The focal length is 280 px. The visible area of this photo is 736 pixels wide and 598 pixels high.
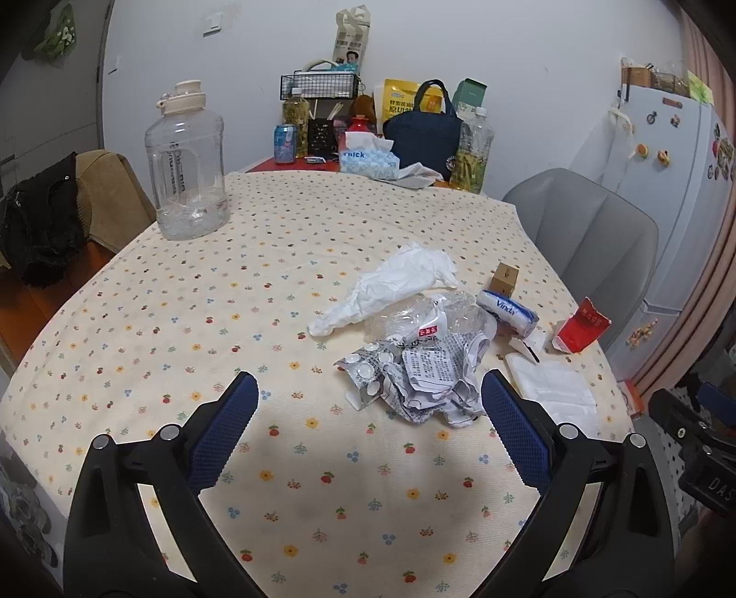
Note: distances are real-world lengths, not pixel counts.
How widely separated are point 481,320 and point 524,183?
649mm

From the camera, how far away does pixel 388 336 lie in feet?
0.692

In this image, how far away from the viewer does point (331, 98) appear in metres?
0.779

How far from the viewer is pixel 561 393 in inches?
7.73

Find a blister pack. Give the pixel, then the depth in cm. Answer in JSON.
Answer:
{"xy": [365, 371], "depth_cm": 18.0}

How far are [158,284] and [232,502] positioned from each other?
0.252 m

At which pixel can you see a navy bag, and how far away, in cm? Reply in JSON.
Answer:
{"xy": [423, 134], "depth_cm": 65.4}

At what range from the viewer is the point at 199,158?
30.0 cm

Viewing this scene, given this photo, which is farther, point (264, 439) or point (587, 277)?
point (587, 277)

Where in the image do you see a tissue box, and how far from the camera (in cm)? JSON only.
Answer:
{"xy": [368, 161], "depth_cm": 60.4}

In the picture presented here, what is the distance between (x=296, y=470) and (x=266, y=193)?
496mm

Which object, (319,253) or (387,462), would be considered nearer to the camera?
(387,462)

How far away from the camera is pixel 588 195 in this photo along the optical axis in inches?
21.98

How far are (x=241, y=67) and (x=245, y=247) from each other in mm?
993

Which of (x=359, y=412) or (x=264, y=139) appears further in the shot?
(x=264, y=139)

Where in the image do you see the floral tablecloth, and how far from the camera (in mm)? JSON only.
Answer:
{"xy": [184, 295], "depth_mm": 253}

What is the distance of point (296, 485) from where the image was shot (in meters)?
0.136

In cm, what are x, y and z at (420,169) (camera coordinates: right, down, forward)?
(14.0, -32.8, 68.7)

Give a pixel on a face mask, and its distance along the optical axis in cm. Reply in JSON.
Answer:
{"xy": [552, 387], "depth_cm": 20.1}

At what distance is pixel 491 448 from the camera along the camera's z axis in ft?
0.541

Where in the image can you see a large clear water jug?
[189,166]

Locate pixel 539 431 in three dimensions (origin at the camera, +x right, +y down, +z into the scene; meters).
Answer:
(0.051, 0.040, 0.065)

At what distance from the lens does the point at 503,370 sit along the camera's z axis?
0.732 feet
